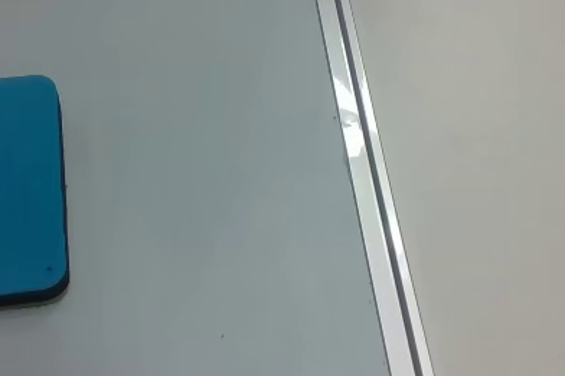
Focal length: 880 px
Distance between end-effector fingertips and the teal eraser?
Roughly 277 mm.
